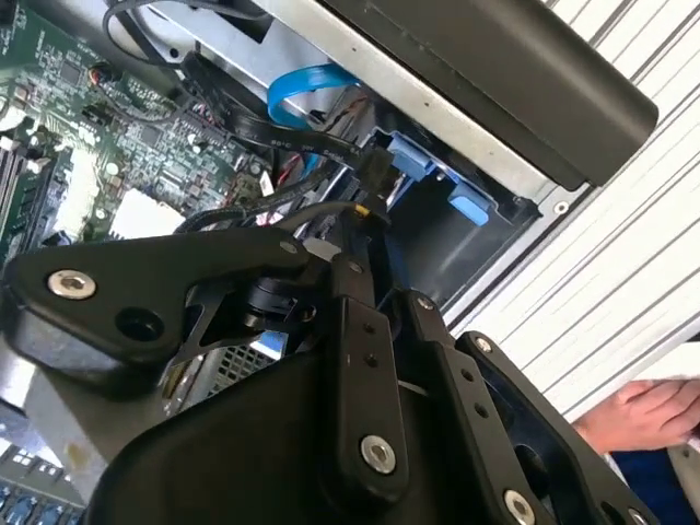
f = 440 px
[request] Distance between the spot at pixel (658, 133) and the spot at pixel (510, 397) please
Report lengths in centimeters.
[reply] About 28.1 cm, straight-line.
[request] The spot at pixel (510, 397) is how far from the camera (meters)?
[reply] Approximately 0.106 m.
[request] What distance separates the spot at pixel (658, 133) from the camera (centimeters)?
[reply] 29.3 cm.
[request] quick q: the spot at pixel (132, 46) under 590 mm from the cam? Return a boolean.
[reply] True
